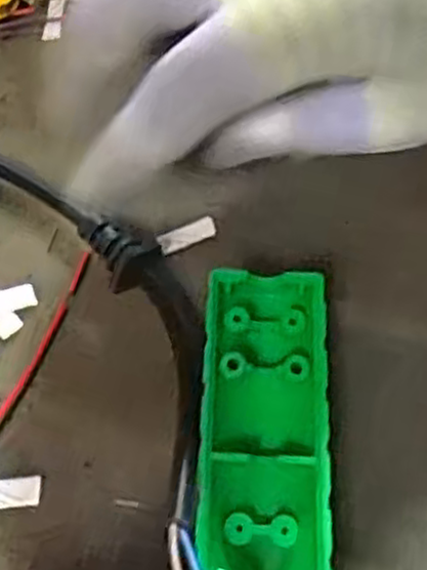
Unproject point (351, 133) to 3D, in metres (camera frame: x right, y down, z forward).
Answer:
(0.040, -0.044, 0.211)

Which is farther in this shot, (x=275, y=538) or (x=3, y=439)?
(x=3, y=439)

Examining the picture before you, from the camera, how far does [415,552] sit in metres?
0.227

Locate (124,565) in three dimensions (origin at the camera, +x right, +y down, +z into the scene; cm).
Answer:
(-2.5, 7.6, 22.5)

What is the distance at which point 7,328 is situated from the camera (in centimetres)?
24.9

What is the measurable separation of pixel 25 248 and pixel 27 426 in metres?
0.060

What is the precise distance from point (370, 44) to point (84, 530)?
0.157m

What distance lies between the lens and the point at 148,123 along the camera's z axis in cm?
17.6

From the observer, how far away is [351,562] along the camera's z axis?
224 millimetres

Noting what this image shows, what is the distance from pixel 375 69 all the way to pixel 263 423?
103 millimetres

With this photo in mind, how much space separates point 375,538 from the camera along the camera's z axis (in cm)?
22.8

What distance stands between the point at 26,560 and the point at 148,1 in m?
0.159

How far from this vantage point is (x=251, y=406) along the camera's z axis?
21.9cm

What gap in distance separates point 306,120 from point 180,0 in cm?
5.1

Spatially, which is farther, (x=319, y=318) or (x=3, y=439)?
(x=3, y=439)

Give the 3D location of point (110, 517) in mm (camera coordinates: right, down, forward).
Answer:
(-30, 65, 229)

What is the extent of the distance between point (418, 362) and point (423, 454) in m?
0.027

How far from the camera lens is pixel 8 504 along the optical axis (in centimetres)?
23.0

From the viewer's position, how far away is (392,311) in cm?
24.9

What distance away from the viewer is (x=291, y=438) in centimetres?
21.5
